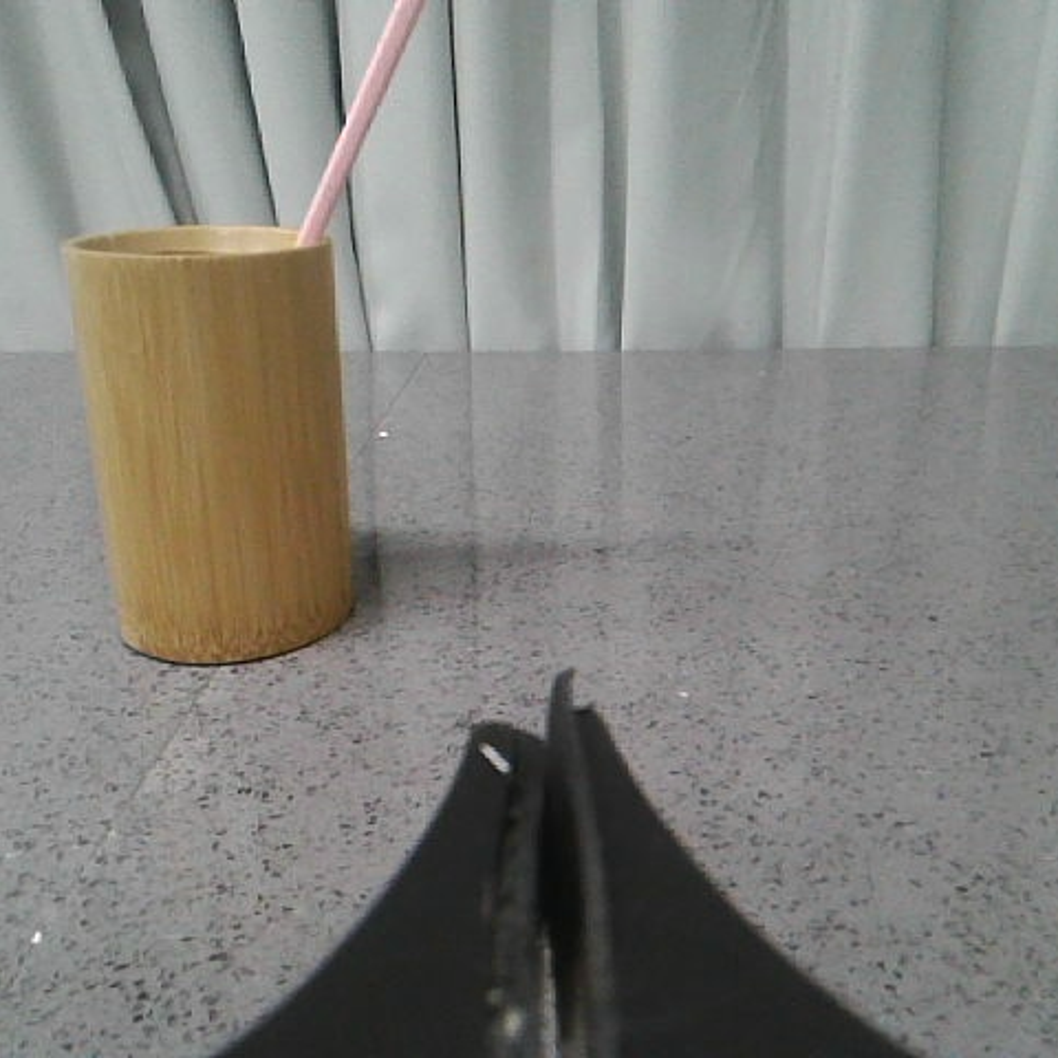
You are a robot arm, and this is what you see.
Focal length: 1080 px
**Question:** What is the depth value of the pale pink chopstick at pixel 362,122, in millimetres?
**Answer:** 330 millimetres

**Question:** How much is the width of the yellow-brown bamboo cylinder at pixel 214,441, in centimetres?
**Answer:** 7.8 centimetres

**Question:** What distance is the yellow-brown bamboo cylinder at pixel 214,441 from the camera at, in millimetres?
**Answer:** 325 millimetres

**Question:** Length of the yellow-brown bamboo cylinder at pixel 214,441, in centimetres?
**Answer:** 15.0 centimetres

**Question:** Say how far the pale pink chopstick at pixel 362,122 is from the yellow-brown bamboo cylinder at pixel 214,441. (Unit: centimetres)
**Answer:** 10.7 centimetres

